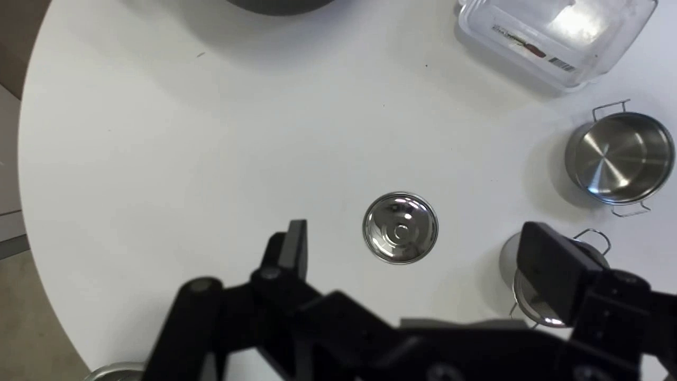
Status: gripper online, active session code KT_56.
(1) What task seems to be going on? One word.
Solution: Manipulation
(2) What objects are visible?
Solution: A small round shiny metal object, metal pots with wire handles, a clear plastic container, a white table and a black gripper are in view.
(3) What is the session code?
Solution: KT_56
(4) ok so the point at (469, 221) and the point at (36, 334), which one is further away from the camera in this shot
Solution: In this photo, of the point at (469, 221) and the point at (36, 334), the more distant one is the point at (36, 334).
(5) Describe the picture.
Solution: A black robotic gripper is over a white round table holding small metal cookware and a clear plastic container.
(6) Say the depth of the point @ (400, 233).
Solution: The point @ (400, 233) is at a depth of 19.5 in.
